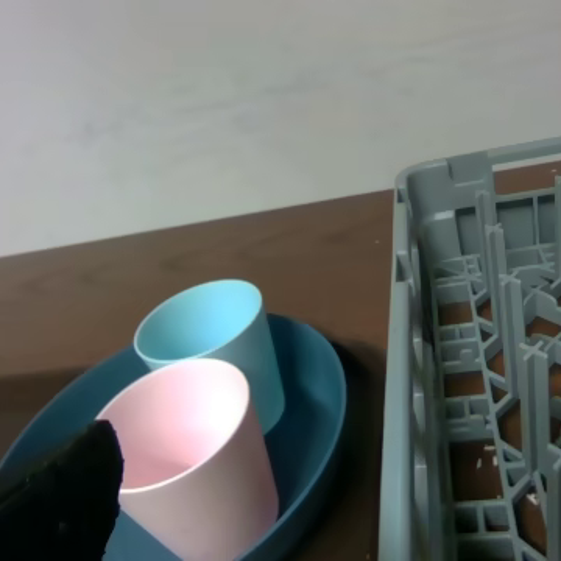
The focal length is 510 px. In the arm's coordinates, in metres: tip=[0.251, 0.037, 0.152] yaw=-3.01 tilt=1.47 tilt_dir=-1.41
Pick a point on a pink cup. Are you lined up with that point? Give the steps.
Pink cup: at (195, 444)
Spot straight below the gripper: below the picture
Gap right in the picture ~ -0.111 m
Gap up in the picture ~ 0.115 m
Picture right, in the arm's axes = (cos(yaw), sin(yaw)) = (cos(-3.01), sin(-3.01)) = (-0.991, -0.131)
Picture up, in the arm's axes = (-sin(yaw), cos(yaw)) = (0.131, -0.991)
Move = gap right * picture right + gap up * picture up = -0.111 * (-0.991, -0.131) + 0.115 * (0.131, -0.991) = (0.125, -0.099) m
New position = tip + move = (0.251, 0.037) + (0.125, -0.099) = (0.376, -0.062) m
Distance to move = sqrt(0.125**2 + (-0.099)**2) = 0.159 m
Lined up (within 0.02 m)? 0.159 >= 0.02, so no
